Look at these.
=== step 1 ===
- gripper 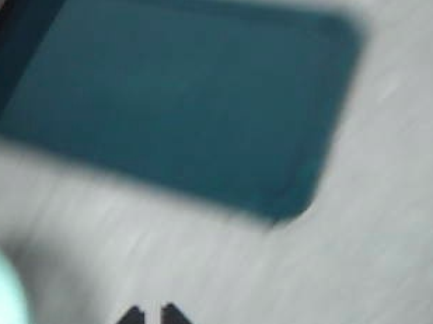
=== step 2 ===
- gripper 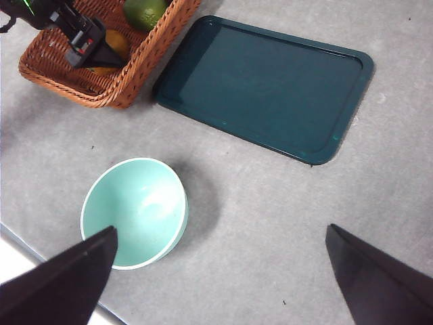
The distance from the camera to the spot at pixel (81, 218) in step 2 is 32.8 centimeters.
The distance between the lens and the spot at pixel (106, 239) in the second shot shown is 11.2 centimeters.
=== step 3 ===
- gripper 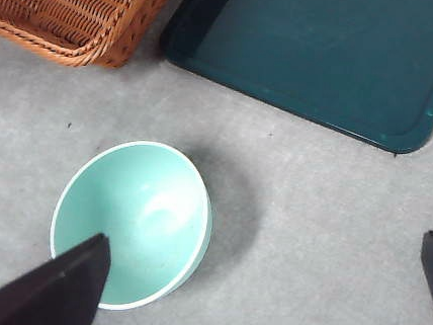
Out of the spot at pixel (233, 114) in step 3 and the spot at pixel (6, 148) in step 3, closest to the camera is the spot at pixel (233, 114) in step 3.
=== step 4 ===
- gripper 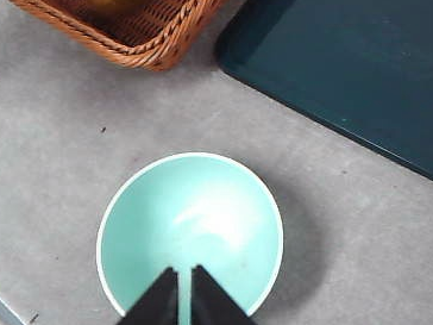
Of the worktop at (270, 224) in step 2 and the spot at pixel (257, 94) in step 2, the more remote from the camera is the spot at pixel (257, 94) in step 2.
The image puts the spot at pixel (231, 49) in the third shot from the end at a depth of 44.2 centimeters.
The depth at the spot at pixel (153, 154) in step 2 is 41.2 centimeters.
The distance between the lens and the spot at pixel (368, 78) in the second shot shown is 37.3 centimeters.
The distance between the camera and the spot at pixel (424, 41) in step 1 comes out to 42.4 centimeters.
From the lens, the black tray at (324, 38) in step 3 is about 39.7 centimeters away.
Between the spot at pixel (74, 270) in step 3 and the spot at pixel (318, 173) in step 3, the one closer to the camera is the spot at pixel (74, 270) in step 3.
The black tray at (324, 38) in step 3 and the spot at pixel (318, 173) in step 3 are 12.7 centimeters apart.
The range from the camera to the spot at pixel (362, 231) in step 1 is 37.4 centimeters.
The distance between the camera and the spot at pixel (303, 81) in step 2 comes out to 39.5 centimeters.
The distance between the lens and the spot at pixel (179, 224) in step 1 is 38.9 centimeters.
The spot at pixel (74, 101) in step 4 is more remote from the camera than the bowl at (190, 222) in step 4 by 7.0 centimeters.
